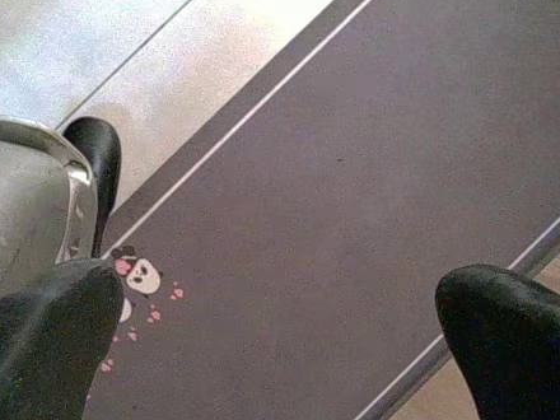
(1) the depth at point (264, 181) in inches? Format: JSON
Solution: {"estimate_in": 24.0}
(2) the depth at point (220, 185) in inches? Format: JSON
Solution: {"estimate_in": 23.6}
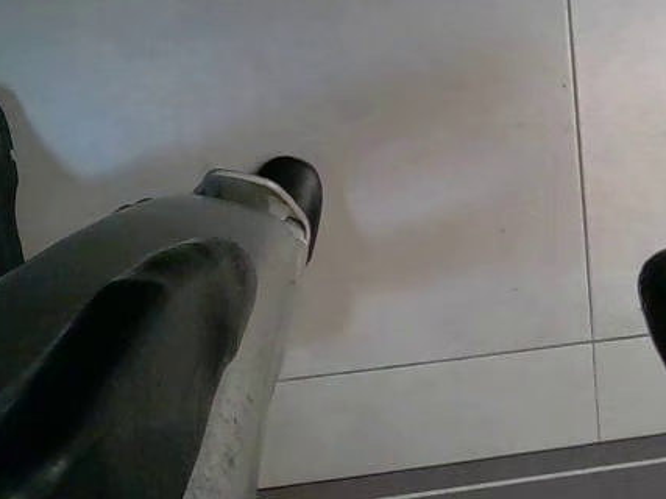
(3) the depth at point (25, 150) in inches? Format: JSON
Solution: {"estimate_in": 22.6}
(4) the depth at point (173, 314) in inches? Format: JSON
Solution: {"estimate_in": 3.2}
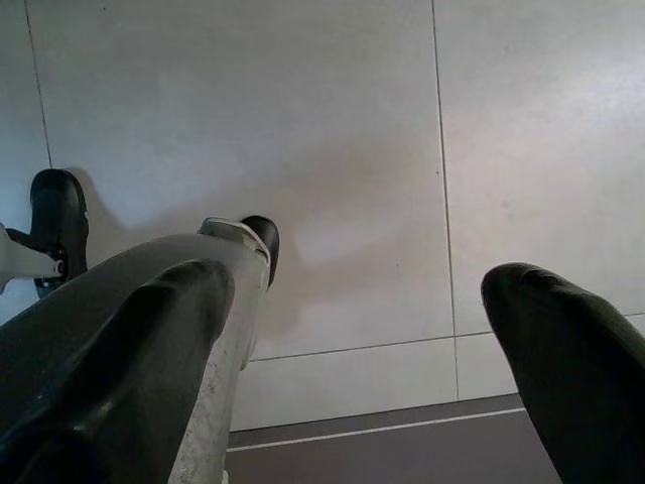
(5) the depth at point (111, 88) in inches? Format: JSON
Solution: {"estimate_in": 21.2}
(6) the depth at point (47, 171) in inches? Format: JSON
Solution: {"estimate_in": 21.2}
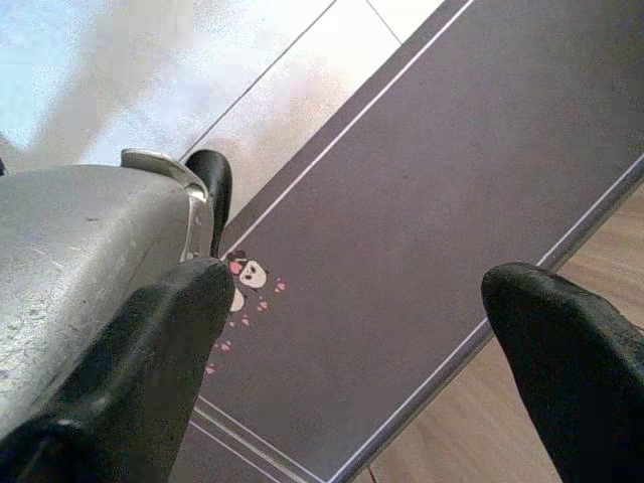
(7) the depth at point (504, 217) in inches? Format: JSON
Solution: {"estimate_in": 25.4}
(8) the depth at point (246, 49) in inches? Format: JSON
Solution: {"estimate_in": 21.5}
